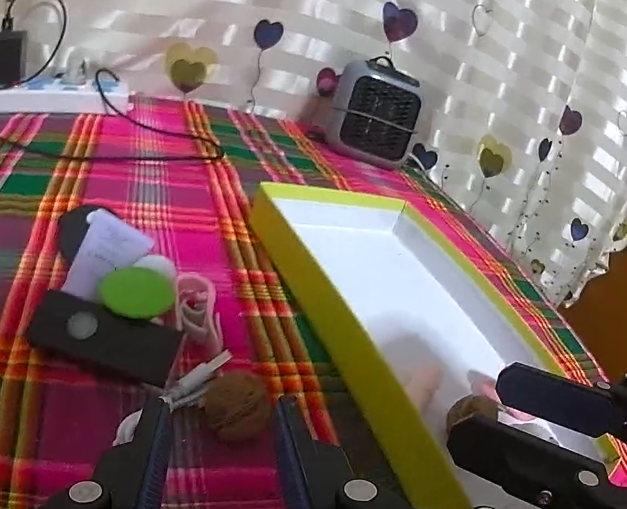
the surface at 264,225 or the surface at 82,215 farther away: The surface at 264,225.
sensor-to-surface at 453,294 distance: 0.33 metres.
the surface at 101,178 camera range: 0.30 metres.
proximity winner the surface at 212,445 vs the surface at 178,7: The surface at 212,445.
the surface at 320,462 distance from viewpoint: 0.09 metres.
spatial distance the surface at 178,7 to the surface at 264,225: 0.37 metres.
